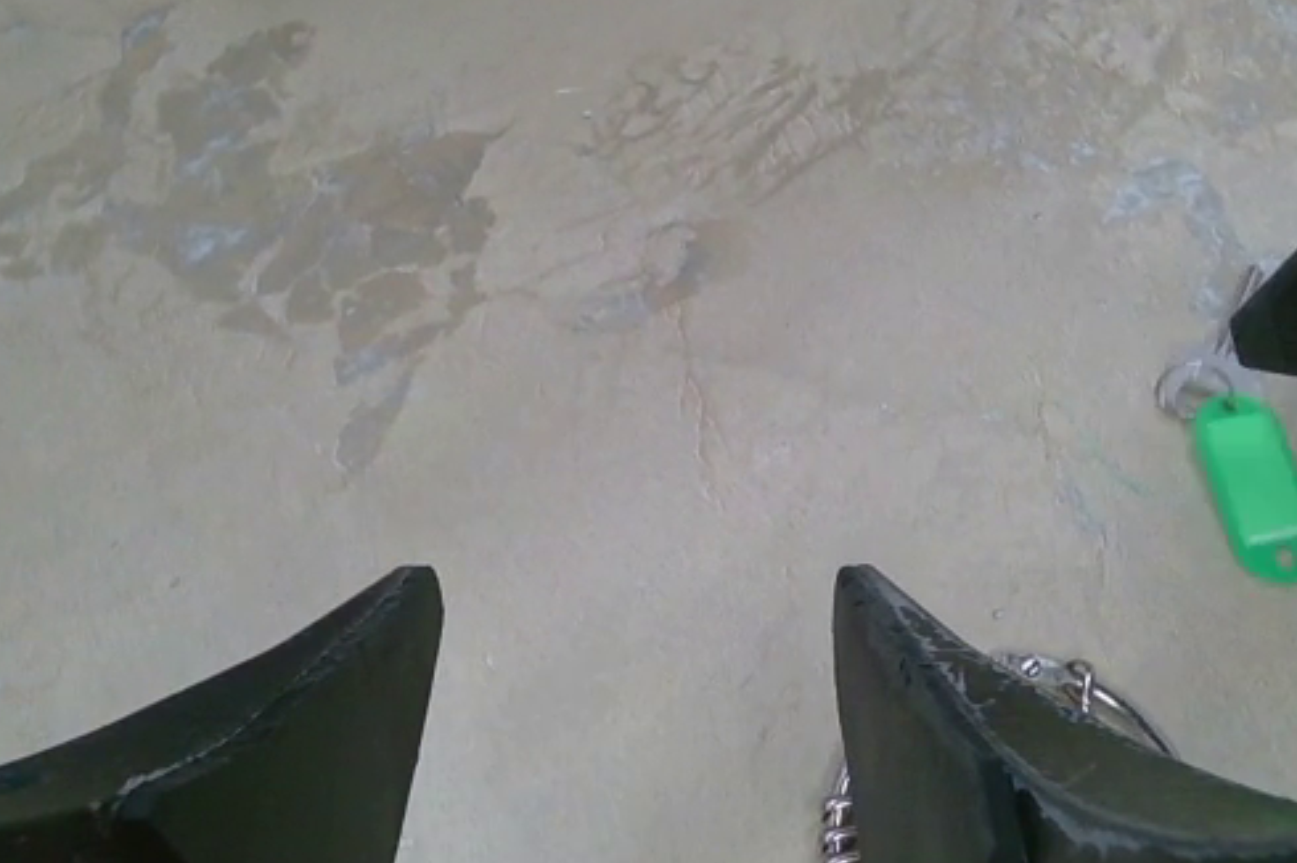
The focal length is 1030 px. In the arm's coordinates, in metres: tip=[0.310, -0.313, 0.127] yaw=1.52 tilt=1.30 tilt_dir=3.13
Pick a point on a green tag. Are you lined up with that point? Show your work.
Green tag: at (1269, 514)
Spot straight below the gripper: (703, 726)
Gap right in the picture ≈ 0.140 m
Gap up in the picture ≈ 0.046 m
Picture right, in the arm's axes = (cos(yaw), sin(yaw)) = (cos(1.52), sin(1.52)) = (0.051, 0.999)
Picture up, in the arm's axes = (-sin(yaw), cos(yaw)) = (-0.999, 0.051)
Move = gap right × picture right + gap up × picture up = 0.140 × (0.051, 0.999) + 0.046 × (-0.999, 0.051) = (-0.039, 0.142) m
Target = tip + move = (0.310, -0.313) + (-0.039, 0.142) = (0.271, -0.171) m
Distance to move = √((-0.039)² + 0.142²) = 0.147 m
Lined up (within 0.02 m)? 0.147 ≥ 0.02, so no
